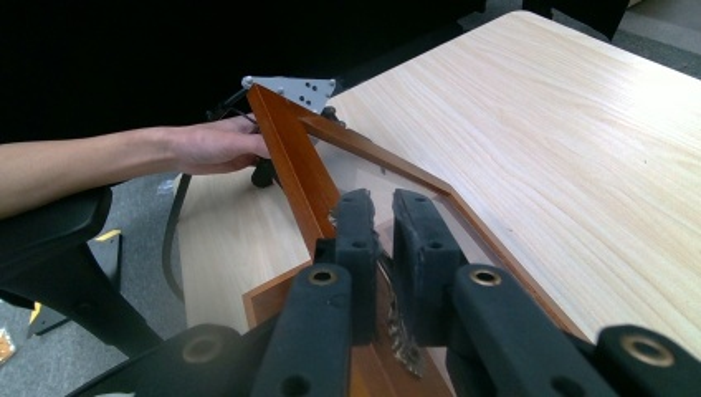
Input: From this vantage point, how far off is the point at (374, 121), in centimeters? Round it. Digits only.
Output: 49
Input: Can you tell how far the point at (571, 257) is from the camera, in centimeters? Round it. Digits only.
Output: 31
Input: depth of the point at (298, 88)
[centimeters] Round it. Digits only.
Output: 33
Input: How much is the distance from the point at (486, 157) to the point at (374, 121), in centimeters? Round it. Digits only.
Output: 16
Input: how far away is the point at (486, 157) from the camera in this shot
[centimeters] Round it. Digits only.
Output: 40
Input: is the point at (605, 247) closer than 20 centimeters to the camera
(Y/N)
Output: N
